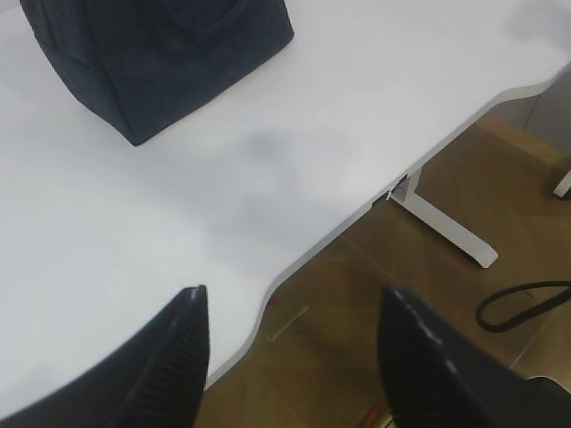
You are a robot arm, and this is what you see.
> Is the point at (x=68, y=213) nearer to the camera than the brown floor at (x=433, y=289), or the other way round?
I'd say the point at (x=68, y=213).
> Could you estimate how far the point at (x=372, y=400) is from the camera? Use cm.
About 89.9cm.
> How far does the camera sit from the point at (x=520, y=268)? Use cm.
107.3cm or so.
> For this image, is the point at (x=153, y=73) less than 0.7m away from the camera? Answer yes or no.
Yes
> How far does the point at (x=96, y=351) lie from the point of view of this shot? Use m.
I'd say 0.261m.
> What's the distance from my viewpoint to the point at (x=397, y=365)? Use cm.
Roughly 10.3cm from the viewpoint.
